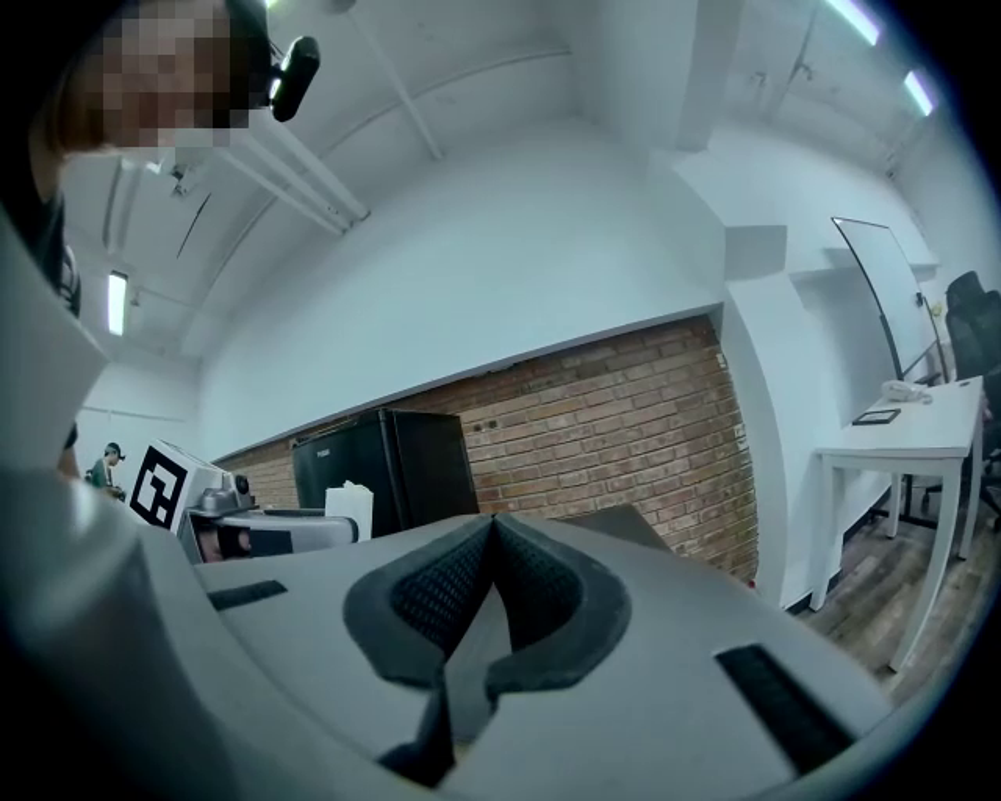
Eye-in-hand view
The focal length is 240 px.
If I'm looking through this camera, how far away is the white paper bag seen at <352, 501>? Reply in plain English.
From the viewpoint of this photo, the white paper bag seen at <352, 501> is 177 millimeters away.
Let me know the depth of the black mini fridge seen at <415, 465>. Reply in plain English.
Looking through the camera, the black mini fridge seen at <415, 465> is about 527 millimeters away.
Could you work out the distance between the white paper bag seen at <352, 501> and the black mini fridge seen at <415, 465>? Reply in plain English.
distance from the white paper bag seen at <352, 501> to the black mini fridge seen at <415, 465> is roughly 364 millimeters
